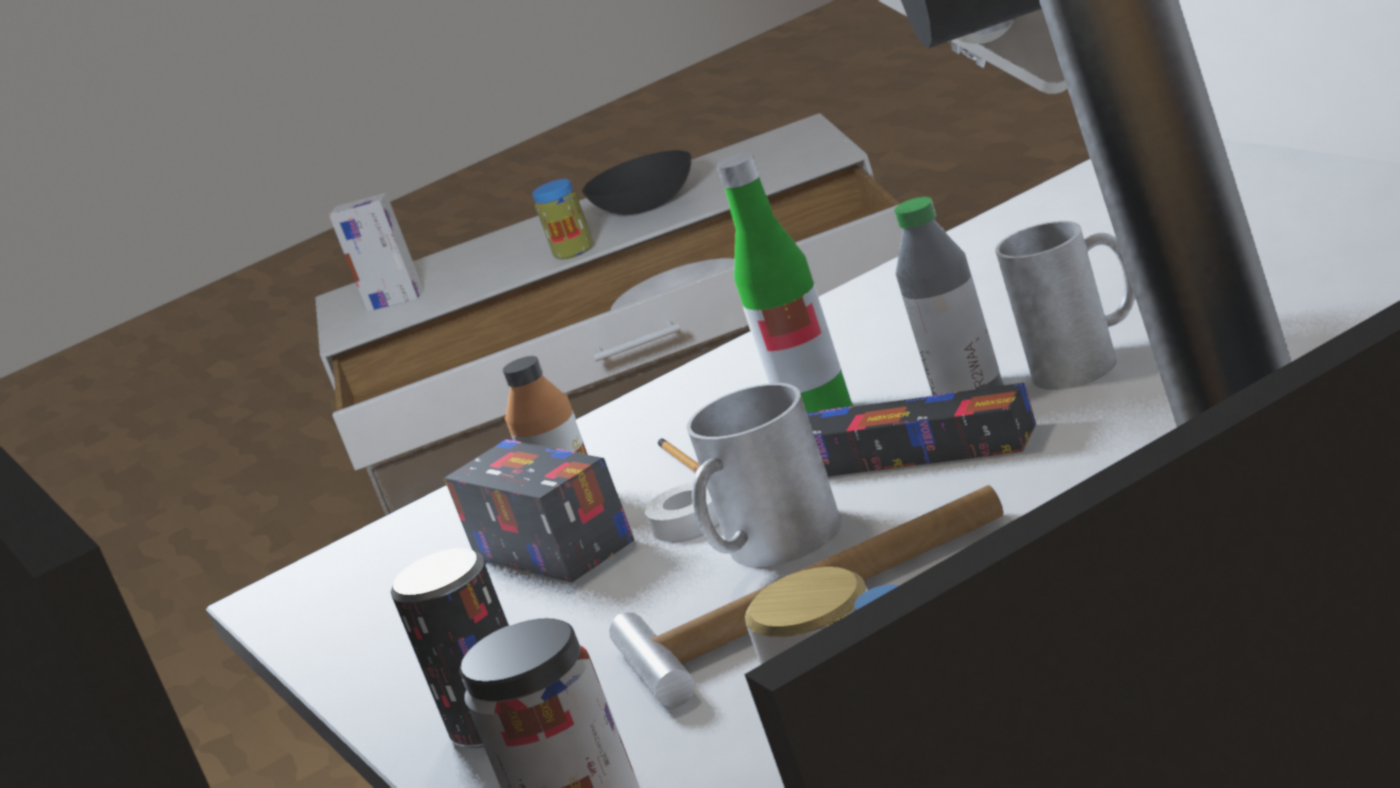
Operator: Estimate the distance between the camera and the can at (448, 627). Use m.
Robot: approximately 1.52 metres
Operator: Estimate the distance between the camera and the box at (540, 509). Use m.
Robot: approximately 1.73 metres
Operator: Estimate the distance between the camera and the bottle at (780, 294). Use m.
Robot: approximately 1.81 metres
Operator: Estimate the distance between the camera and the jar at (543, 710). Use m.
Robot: approximately 1.34 metres
